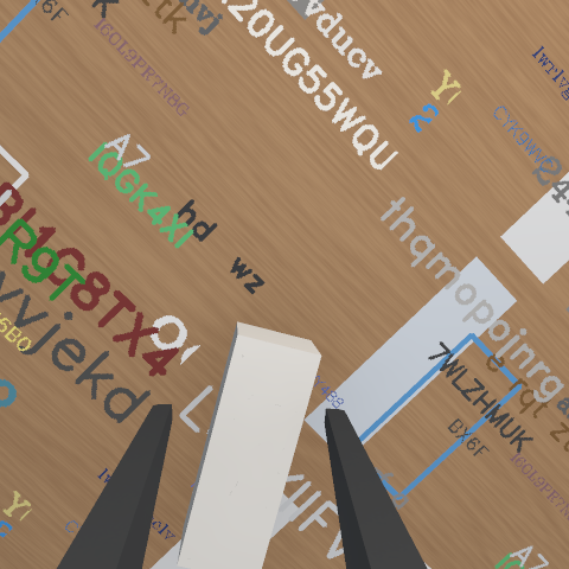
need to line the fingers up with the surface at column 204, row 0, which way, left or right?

Left

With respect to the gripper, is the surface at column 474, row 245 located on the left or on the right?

Right

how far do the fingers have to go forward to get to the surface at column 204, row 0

5.4 cm

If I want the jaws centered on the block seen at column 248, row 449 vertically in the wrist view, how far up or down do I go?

Down: 1.2 cm

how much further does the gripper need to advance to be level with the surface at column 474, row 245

3.8 cm

